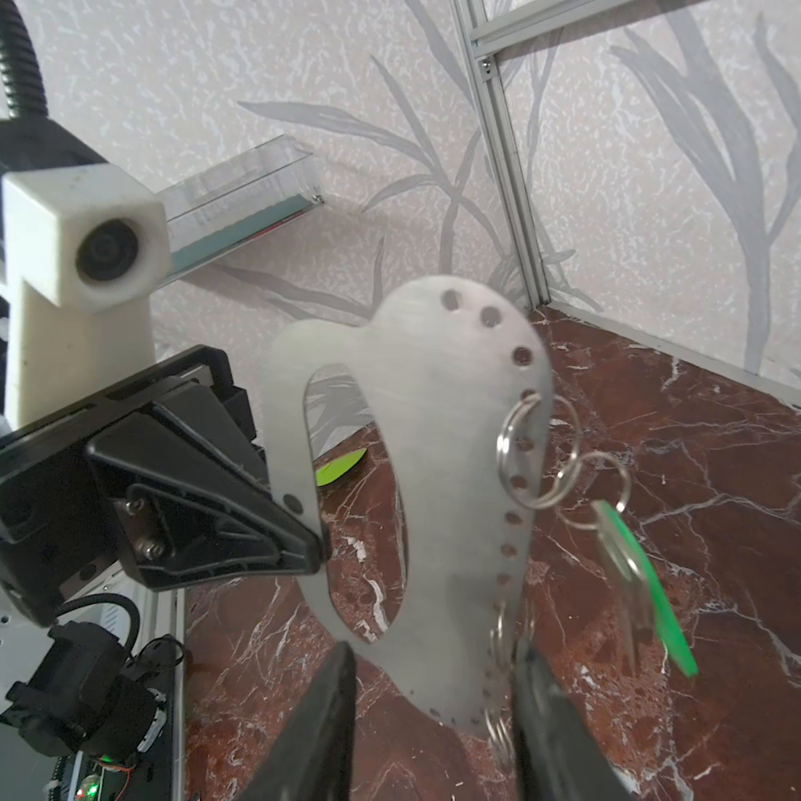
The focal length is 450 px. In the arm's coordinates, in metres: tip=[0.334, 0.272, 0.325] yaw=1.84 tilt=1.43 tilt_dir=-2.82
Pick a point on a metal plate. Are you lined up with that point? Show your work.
Metal plate: pixel (428, 429)
Going straight down, the gripper lands: below the image
Gap right in the image ≈ 0.011 m
Gap up in the image ≈ 0.036 m
Image right, in the arm's axes = (cos(yaw), sin(yaw)) = (cos(1.84), sin(1.84)) = (-0.266, 0.964)
Image up, in the arm's axes = (-sin(yaw), cos(yaw)) = (-0.964, -0.266)
Move = gap right × image right + gap up × image up = 0.011 × (-0.266, 0.964) + 0.036 × (-0.964, -0.266) = (-0.038, 0.001) m
New position = tip + move = (0.334, 0.272) + (-0.038, 0.001) = (0.296, 0.273) m
Distance to move = √((-0.038)² + 0.001²) = 0.038 m
Lined up (within 0.02 m)? 0.038 ≥ 0.02, so no
